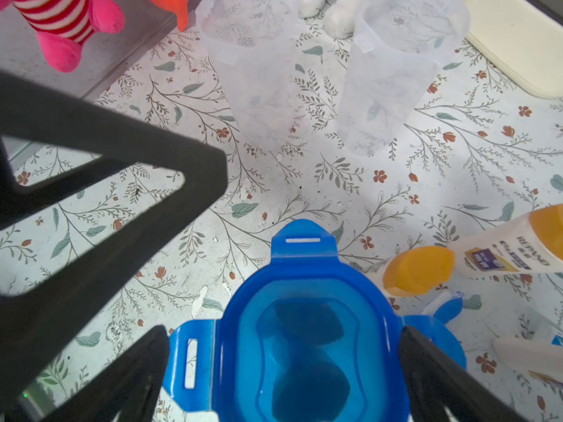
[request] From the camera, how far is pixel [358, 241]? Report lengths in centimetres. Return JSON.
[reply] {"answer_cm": 26.5}
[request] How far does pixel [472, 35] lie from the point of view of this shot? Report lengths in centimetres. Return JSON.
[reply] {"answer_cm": 32.6}
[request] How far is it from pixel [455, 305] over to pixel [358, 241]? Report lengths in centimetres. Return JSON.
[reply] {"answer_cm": 10.4}
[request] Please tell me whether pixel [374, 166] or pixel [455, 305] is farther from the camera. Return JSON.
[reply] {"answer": "pixel [374, 166]"}
